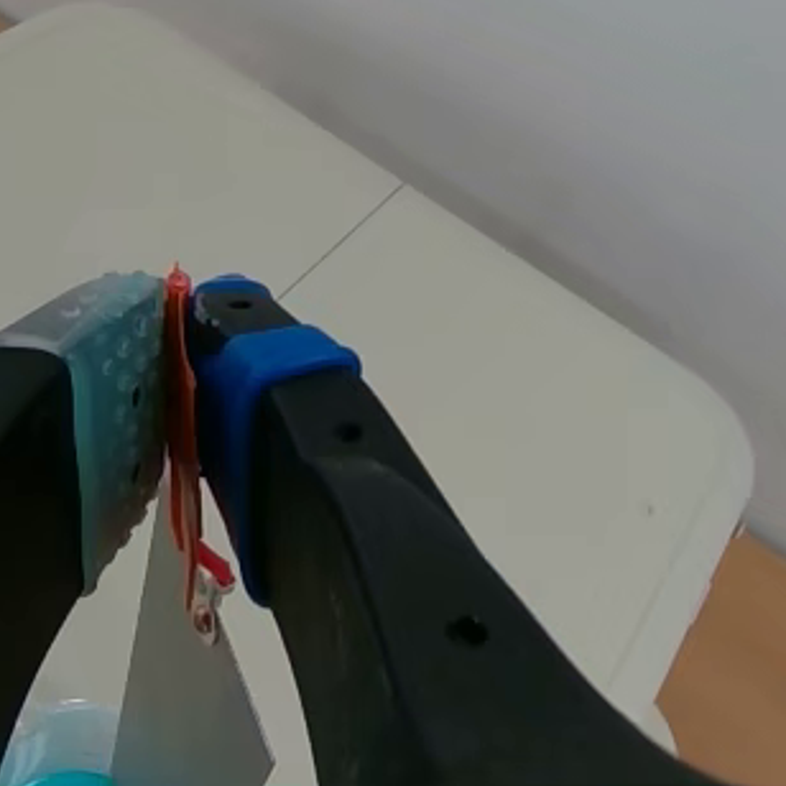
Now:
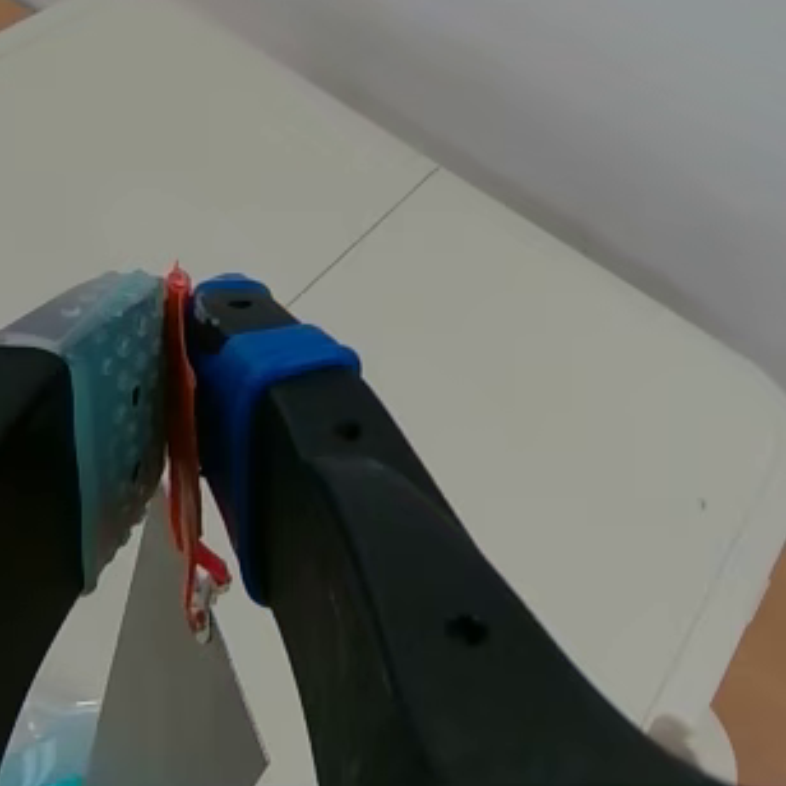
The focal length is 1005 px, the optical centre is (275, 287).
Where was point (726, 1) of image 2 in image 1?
[677, 32]
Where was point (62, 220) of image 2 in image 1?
[39, 233]
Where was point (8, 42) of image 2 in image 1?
out of view
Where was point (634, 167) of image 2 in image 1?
[589, 186]
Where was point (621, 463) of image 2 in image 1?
[574, 472]
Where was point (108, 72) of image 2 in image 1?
[84, 88]
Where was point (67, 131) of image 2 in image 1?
[44, 145]
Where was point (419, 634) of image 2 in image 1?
on the gripper
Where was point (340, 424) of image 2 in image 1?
on the gripper
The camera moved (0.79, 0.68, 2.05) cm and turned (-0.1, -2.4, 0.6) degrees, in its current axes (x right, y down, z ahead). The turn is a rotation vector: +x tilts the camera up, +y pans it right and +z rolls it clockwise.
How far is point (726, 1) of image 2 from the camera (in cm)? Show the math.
In image 1: (677, 32)
Lens distortion: small
Corrected for the turn = (677, 32) rotated by (0.1, 2.4, -0.6) degrees = (724, 21)
Shift in y = 21 - 1 = 20 px
Pixels from centre = 21 - 287 = -266 px
Depth = (focal length · move down - pixels from centre · move ahead) / shift = (1005 · 0.68 - (-266) · 2.05) / 20 = (683.4 - (-545.3)) / 20 = 1228.7 / 20 = 61.4 cm
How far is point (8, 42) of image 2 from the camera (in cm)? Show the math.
In image 1: out of view, so can't triangulate
Estimated depth ≈ 63.9 cm
